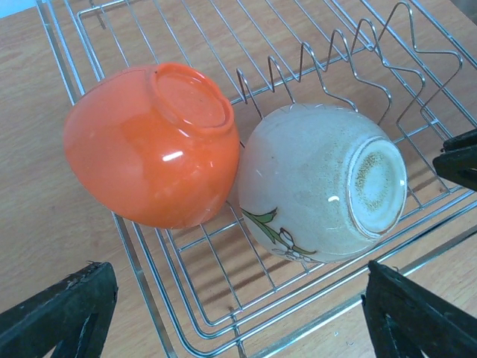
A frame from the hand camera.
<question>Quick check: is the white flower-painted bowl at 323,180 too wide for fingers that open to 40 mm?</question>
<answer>yes</answer>
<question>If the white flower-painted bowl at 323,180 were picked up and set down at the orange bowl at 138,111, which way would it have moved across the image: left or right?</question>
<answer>left</answer>
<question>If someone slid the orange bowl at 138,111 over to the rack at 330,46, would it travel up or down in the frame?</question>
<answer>up</answer>
